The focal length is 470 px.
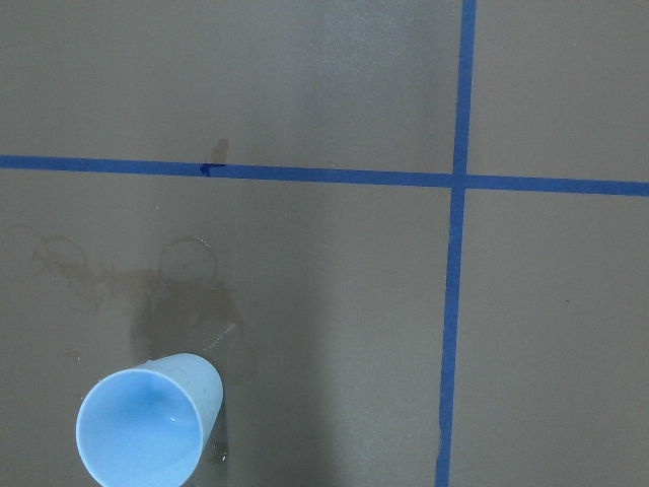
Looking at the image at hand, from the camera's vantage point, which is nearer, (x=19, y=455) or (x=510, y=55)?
(x=510, y=55)

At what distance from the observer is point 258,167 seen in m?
0.35

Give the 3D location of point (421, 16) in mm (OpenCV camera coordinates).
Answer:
(72, -167, 347)

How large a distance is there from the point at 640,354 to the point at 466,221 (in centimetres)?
16.0

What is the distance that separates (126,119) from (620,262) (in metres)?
0.39

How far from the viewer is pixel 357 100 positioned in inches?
13.79

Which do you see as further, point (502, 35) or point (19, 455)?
point (19, 455)

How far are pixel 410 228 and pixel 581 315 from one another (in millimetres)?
141

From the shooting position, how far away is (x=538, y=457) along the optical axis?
34.8 centimetres

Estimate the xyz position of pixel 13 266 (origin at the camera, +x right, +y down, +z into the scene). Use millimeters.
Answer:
(-243, 19, 364)

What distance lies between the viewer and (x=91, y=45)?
35.9 cm

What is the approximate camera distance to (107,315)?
1.186 feet

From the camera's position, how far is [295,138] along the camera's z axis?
353mm

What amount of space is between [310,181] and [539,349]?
211 millimetres

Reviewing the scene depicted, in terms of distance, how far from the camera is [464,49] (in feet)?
1.14

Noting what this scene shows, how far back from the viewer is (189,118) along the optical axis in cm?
35.7

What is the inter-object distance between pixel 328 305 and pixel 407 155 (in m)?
0.13

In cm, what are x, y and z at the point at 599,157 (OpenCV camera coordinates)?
(20.2, -6.2, 34.2)

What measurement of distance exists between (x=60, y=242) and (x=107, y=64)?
143 mm

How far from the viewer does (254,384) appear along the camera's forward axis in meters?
0.36
